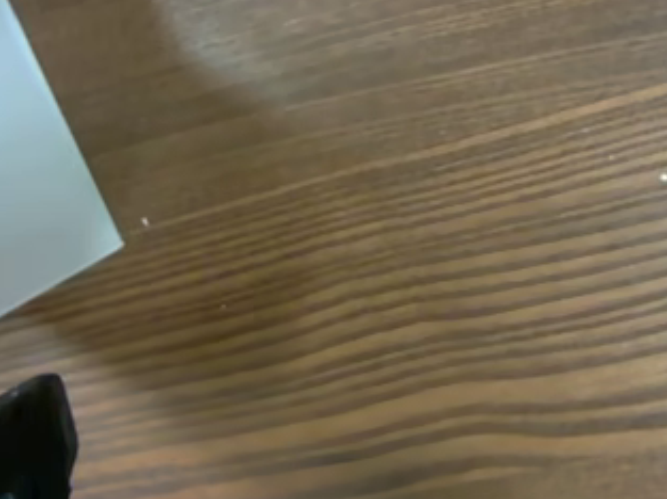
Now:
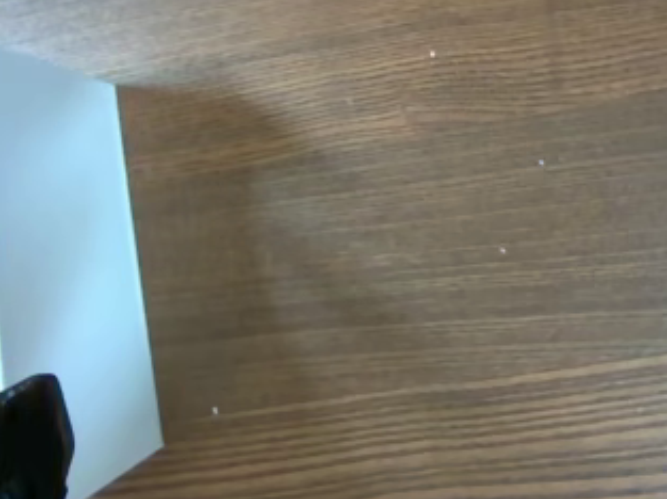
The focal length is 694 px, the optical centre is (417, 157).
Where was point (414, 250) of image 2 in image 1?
[330, 9]
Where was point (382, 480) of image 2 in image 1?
[334, 269]
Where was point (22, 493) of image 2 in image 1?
on the gripper
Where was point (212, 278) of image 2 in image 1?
[108, 77]
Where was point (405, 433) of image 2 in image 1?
[352, 217]
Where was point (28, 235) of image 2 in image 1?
out of view
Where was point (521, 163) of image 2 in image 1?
out of view
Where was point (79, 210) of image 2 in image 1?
out of view
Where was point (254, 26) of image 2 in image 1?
out of view
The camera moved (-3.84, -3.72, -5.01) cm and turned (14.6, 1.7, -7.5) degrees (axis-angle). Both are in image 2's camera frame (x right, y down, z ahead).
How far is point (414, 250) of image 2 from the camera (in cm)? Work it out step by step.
Same point in image 1: (330, 9)
Lens distortion: small
Corrected for the turn = (330, 9) rotated by (-14.6, -1.7, 7.5) degrees = (319, 176)
Disparity in x = 319 - 414 = -95 px
Pixels from centre = 319 - 417 = -98 px
Depth = (focal length · move right - pixels from centre · move ahead) / disparity = (694 · (-3.84) - (-98) · (-5.01)) / (-95) = (-2664.96 - 490.98) / (-95) = -3155.94 / (-95) = 33.2 cm
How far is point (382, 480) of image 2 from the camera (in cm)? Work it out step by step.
Same point in image 1: (334, 269)
Lens distortion: small
Corrected for the turn = (334, 269) rotated by (-14.6, -1.7, 7.5) degrees = (279, 448)
Disparity in x = 279 - 382 = -103 px
Pixels from centre = 279 - 417 = -138 px
Depth = (focal length · move right - pixels from centre · move ahead) / disparity = (694 · (-3.84) - (-138) · (-5.01)) / (-103) = (-2664.96 - 691.38) / (-103) = -3356.34 / (-103) = 32.6 cm
